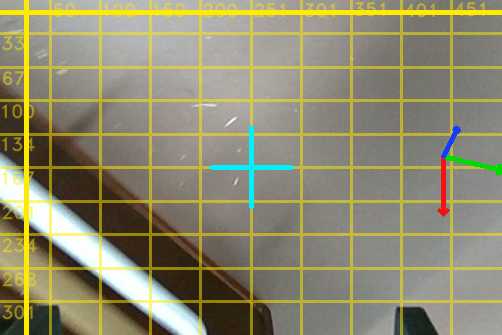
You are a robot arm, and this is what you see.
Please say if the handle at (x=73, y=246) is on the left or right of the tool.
left

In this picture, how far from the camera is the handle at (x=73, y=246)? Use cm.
27.1 cm

